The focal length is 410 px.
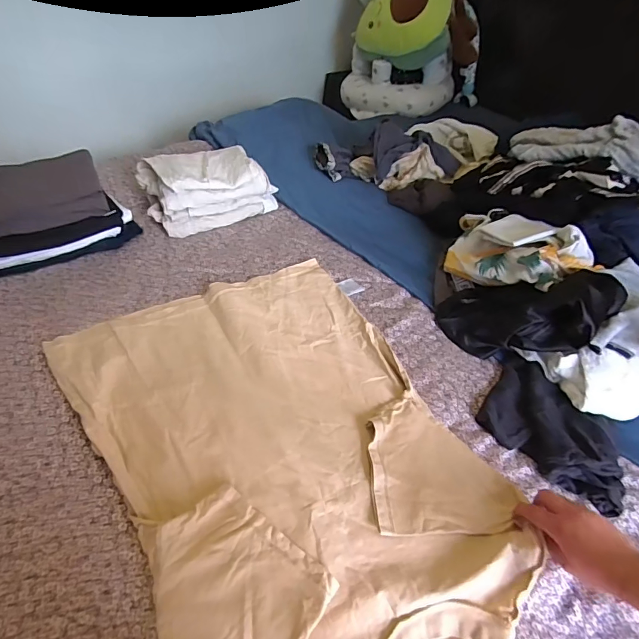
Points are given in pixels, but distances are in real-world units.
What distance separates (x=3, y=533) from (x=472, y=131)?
1.413 m

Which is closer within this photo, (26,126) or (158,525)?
(158,525)

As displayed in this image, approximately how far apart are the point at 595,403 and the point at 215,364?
2.010 ft

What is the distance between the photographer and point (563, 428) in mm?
659

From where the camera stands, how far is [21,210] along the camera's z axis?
731mm

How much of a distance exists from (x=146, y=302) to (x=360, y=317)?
0.406 m

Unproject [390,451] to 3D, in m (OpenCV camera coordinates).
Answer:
(0.104, 0.195, 0.616)

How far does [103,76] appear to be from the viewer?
5.022 ft

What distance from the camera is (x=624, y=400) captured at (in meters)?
0.683

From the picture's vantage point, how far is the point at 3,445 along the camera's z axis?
54.2 cm

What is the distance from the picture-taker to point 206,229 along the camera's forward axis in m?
0.934

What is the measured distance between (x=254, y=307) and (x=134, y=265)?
10.93 inches

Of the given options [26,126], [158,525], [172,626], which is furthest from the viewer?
[26,126]

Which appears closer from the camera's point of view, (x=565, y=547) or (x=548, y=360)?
(x=565, y=547)

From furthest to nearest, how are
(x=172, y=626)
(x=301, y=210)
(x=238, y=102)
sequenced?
(x=238, y=102), (x=301, y=210), (x=172, y=626)

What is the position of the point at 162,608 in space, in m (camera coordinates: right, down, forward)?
(-0.172, 0.316, 0.443)

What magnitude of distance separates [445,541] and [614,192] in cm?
67.6

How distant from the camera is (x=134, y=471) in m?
0.538

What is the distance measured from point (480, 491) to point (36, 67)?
1.801 m

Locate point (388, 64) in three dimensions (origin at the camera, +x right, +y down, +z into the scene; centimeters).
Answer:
(26.0, -96.6, 156.5)

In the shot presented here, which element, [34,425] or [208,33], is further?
[208,33]

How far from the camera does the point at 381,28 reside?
1486 mm

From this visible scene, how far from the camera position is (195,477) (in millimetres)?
549
